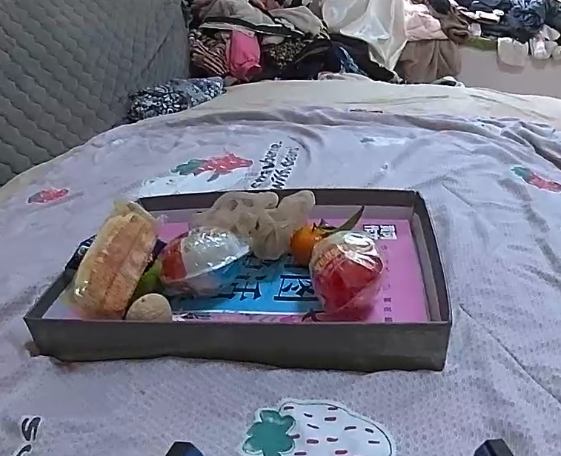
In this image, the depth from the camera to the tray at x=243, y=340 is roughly 27cm.
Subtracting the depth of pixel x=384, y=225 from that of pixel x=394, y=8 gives 186cm.
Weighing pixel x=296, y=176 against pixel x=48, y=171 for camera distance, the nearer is pixel x=296, y=176.
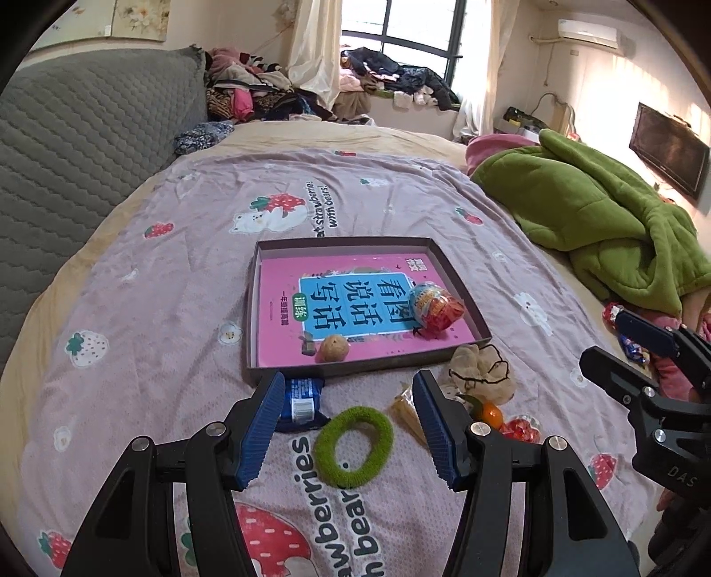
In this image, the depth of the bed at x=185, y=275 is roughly 37cm.
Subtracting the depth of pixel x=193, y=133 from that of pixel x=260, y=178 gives -27cm.
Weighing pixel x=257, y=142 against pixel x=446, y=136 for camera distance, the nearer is pixel x=257, y=142.
